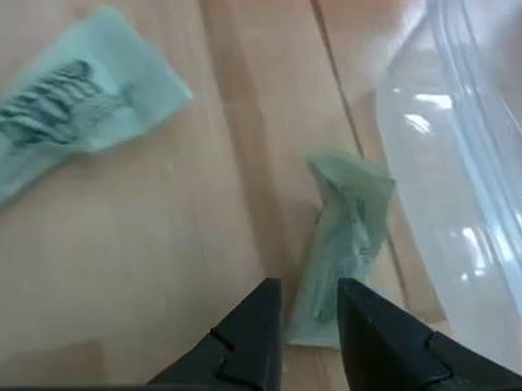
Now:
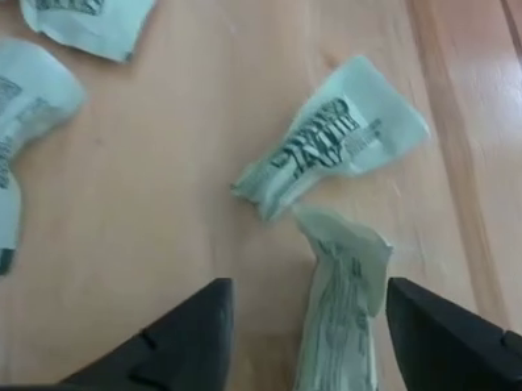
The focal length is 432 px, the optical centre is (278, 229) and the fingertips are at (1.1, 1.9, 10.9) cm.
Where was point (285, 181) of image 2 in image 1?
out of view
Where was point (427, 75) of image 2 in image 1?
[211, 34]
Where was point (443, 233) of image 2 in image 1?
[228, 214]
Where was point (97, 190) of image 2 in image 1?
out of view
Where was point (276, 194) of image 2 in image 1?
out of view
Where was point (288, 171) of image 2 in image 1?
out of view
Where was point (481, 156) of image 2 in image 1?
[275, 124]
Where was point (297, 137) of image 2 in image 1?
[7, 106]
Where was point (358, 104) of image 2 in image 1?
[108, 66]
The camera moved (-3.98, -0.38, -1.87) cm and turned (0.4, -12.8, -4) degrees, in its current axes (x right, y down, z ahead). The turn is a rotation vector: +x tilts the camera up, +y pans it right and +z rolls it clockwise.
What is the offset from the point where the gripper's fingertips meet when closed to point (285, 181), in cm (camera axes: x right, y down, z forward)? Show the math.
Same point in image 1: out of view, so can't triangulate
Depth by eye ~ 12.2 cm
Right of the camera = (x - centre x) * depth / focal length = (285 - 278) * 12.2 / 432 = 0.2 cm
Down from the camera = (y - centre y) * depth / focal length = (181 - 229) * 12.2 / 432 = -1.4 cm
Offset = (right, down, depth) - fingertips = (0.2, -1.4, 12.2) - (1.1, 1.9, 10.9) = (-0.9, -3.3, 1.3) cm
Is that point where the fingertips would close? no
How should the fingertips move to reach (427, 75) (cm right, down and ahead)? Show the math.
Same point in image 1: (211, 34)
Lens distortion: small
Corrected for the turn = (211, 34) rotated by (-0.4, 12.8, 4) degrees = (322, 38)
Disparity in x = 322 - 427 = -105 px
Pixels from centre = 322 - 278 = 44 px
Depth = (focal length * move right - pixels from centre * move ahead) / disparity = (432 * (-3.98) - 44 * (-1.87)) / (-105) = (-1719.36 - (-82.28)) / (-105) = -1637.08 / (-105) = 15.6 cm
Right of the camera = (x - centre x) * depth / focal length = (427 - 278) * 15.6 / 432 = 5.4 cm
Down from the camera = (y - centre y) * depth / focal length = (75 - 229) * 15.6 / 432 = -5.6 cm
Offset = (right, down, depth) - fingertips = (5.4, -5.6, 15.6) - (1.1, 1.9, 10.9) = (4.3, -7.5, 4.7) cm
Is that point where the fingertips would close? no
